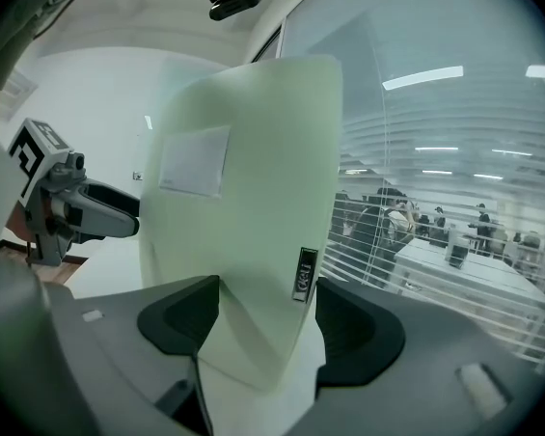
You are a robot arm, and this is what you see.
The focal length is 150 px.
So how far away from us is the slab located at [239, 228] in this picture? 9.7 cm
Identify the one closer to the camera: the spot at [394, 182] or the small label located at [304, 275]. the small label located at [304, 275]
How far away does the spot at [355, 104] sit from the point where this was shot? 29.5 cm
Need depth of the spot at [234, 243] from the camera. 9.8 cm
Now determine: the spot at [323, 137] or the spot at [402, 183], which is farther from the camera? the spot at [402, 183]
